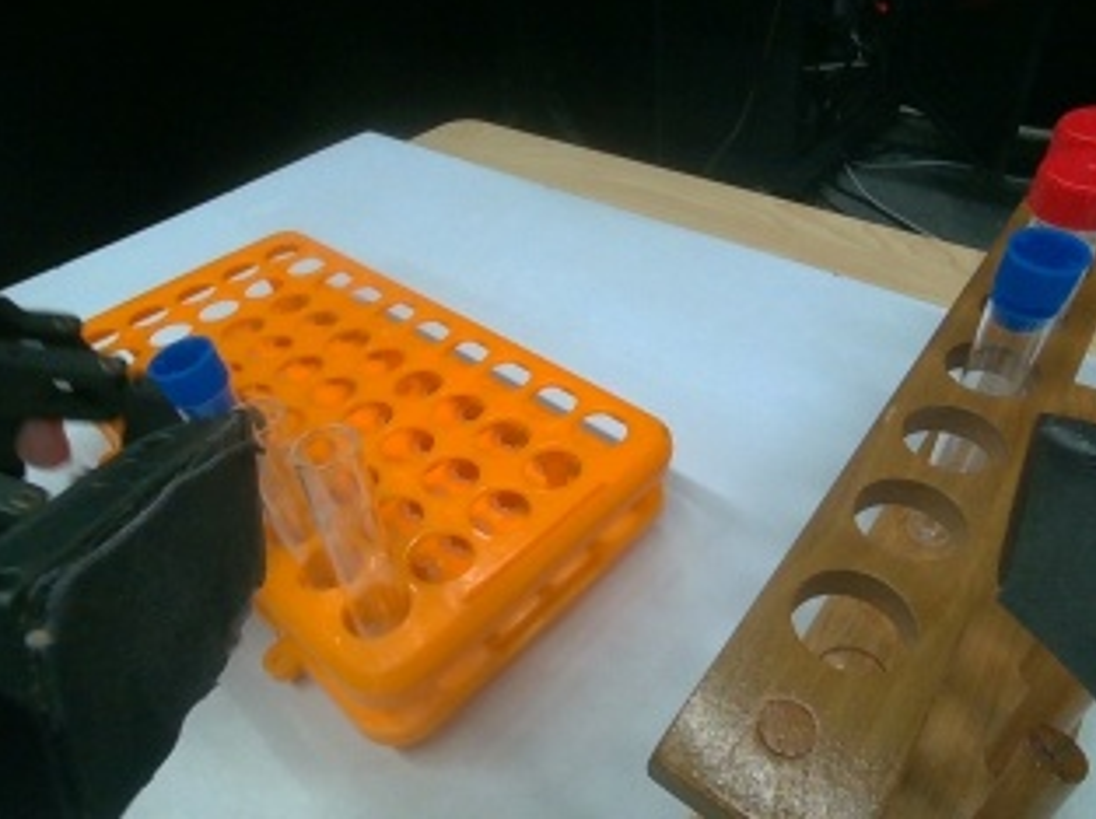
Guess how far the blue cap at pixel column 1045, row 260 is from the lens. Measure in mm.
The estimated depth of the blue cap at pixel column 1045, row 260 from the camera is 159 millimetres.

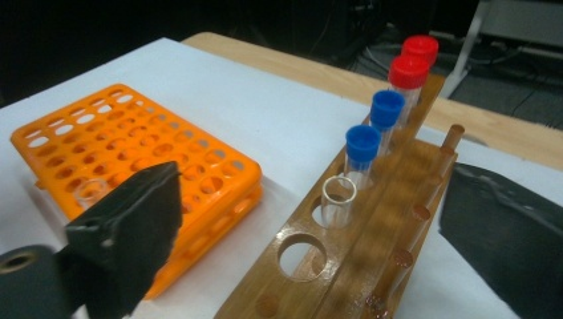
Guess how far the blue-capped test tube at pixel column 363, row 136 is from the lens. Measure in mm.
The estimated depth of the blue-capped test tube at pixel column 363, row 136 from the camera is 139 millimetres.

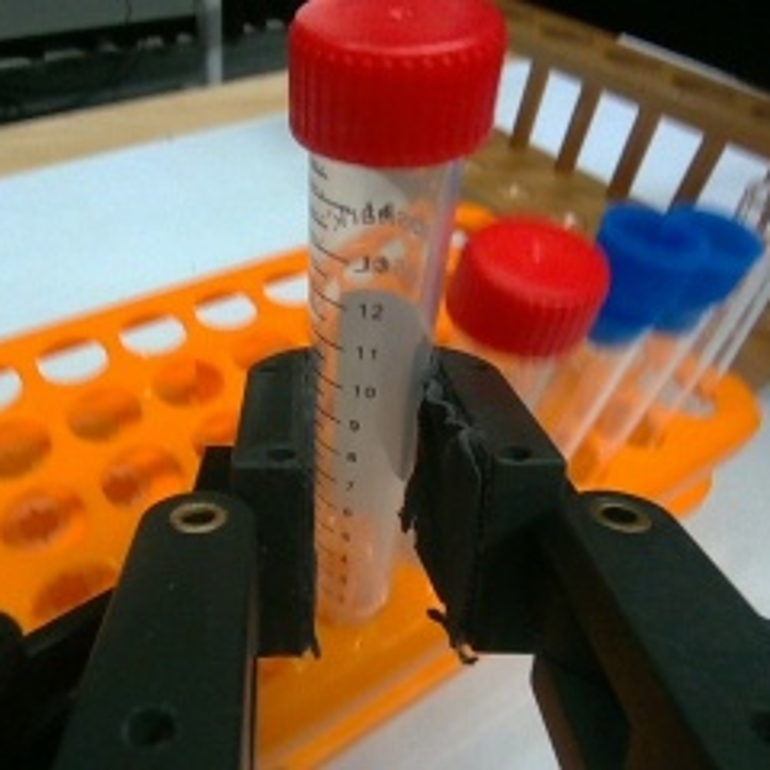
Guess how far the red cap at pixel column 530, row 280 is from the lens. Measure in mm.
The estimated depth of the red cap at pixel column 530, row 280 from the camera is 91 millimetres.

